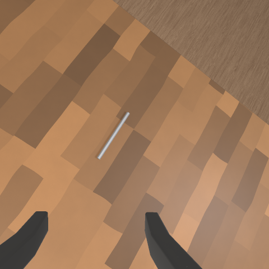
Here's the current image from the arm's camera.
Determine if the end effector, advanced 33 cm along its pointing direction, would still be short of the driver bit seen at (113, 135). (Y/N)
Answer: N
The driver bit seen at (113, 135) — how much sideways and how much up or down to line up?
Answer: It needs 0.8 cm to the right and 2.0 cm up.
